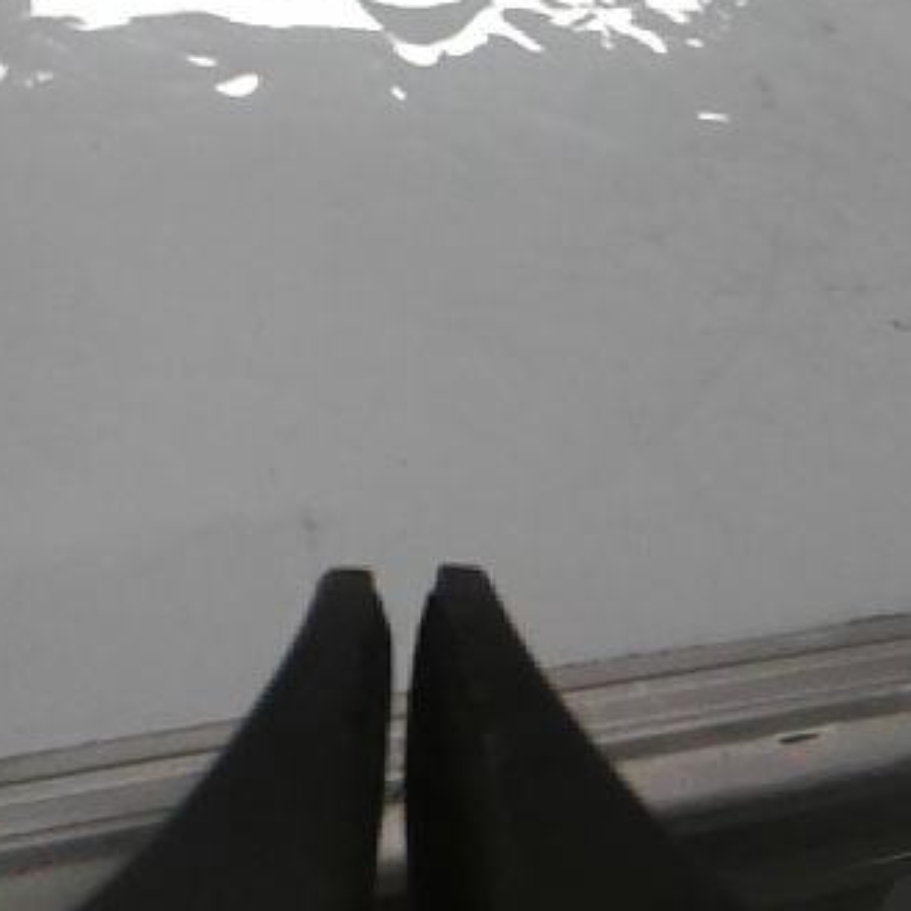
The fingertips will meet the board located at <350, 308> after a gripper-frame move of one centimetre to the left, zero centimetres up and eight centimetres forward.
